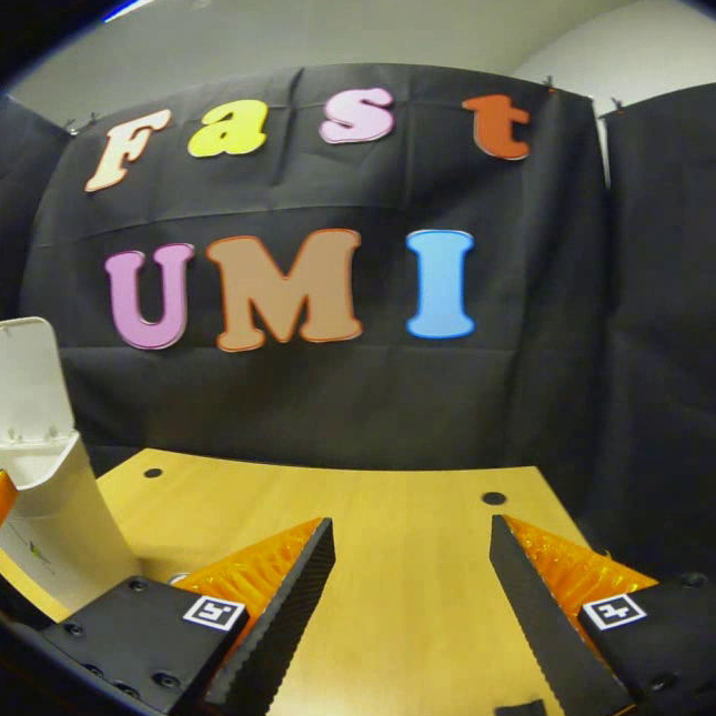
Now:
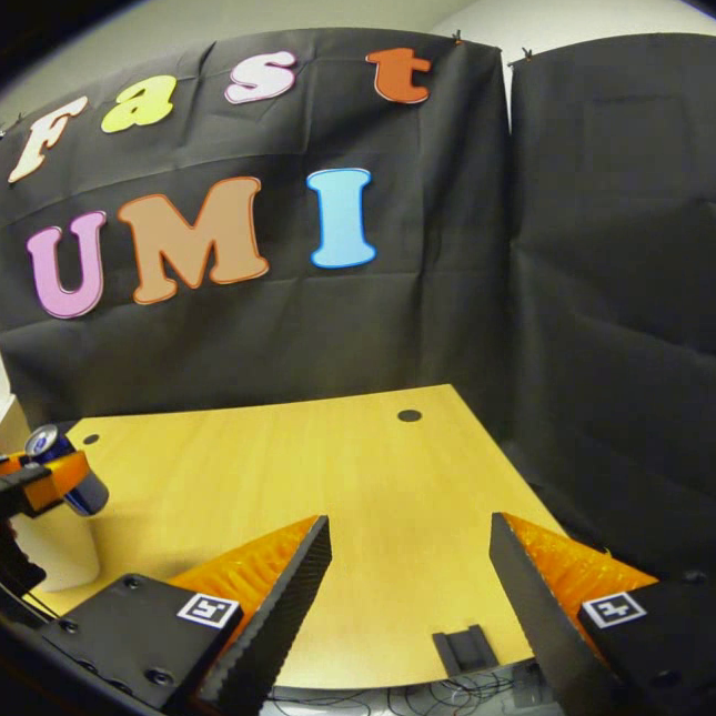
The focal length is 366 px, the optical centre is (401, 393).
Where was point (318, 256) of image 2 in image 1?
[414, 325]
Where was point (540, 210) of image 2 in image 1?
[639, 286]
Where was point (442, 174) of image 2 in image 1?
[544, 243]
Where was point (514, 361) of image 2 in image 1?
[601, 443]
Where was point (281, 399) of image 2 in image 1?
[361, 465]
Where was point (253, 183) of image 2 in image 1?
[352, 237]
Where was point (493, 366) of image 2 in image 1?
[579, 447]
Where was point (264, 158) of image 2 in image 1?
[364, 209]
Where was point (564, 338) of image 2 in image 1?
[655, 424]
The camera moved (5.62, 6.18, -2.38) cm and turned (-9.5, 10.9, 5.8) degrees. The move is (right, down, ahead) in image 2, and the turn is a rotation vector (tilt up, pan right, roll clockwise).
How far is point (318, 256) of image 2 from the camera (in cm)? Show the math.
In image 1: (414, 325)
Lens distortion: too large to triangulate
Depth by eye: about 85.0 cm
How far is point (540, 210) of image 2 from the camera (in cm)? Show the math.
In image 1: (639, 286)
Lens distortion: too large to triangulate
Depth by eye: about 84.9 cm
